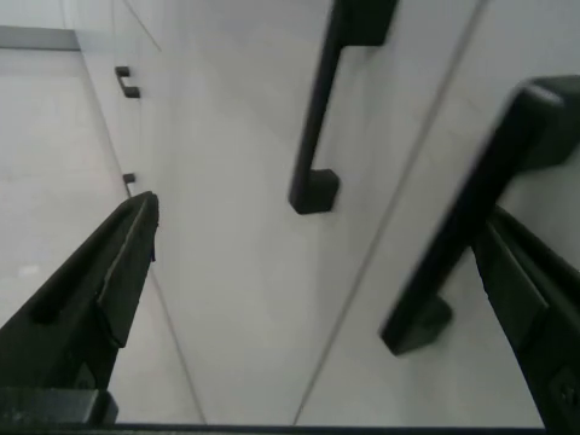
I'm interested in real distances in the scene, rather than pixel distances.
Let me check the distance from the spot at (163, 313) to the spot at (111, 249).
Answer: 78.9 centimeters
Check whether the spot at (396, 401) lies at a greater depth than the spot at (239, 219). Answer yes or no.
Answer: no
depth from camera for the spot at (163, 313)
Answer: 82.7 centimeters
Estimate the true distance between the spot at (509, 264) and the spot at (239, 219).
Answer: 24.4 centimeters
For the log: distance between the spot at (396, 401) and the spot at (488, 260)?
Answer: 10.9 centimeters
